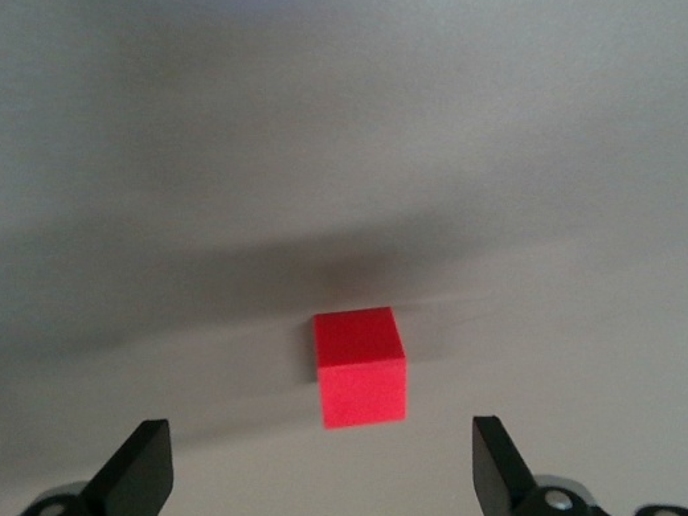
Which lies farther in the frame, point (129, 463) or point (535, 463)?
point (535, 463)

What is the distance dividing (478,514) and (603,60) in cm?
27.1

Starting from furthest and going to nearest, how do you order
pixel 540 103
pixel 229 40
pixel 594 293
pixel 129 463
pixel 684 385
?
pixel 684 385
pixel 594 293
pixel 540 103
pixel 229 40
pixel 129 463

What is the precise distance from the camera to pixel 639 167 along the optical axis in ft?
0.685

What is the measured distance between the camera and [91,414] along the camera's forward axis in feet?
0.808

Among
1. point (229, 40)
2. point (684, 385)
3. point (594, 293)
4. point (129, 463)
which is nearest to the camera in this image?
point (129, 463)

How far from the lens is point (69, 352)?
0.227m

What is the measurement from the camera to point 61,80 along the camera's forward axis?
17.0 centimetres

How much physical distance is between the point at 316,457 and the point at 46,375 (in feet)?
0.453

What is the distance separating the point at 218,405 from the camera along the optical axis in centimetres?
25.2

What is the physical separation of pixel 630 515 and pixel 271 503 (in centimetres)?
24.1

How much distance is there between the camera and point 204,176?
0.192 meters

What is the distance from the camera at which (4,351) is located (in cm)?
22.3

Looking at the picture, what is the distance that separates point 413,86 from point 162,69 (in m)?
0.087

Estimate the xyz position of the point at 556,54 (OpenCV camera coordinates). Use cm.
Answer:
(7.8, -7.4, 18.1)

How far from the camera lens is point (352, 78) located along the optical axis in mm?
179

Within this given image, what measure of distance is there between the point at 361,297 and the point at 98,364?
12.1cm

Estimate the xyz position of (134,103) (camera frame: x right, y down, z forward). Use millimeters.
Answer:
(-72, -53, 176)

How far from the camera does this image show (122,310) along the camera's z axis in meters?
0.218

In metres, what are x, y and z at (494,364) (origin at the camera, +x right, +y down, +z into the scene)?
(0.076, 0.053, 0.257)

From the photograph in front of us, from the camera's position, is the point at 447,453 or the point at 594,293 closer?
the point at 594,293

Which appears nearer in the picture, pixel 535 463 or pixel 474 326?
pixel 474 326

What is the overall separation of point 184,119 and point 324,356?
0.344 ft
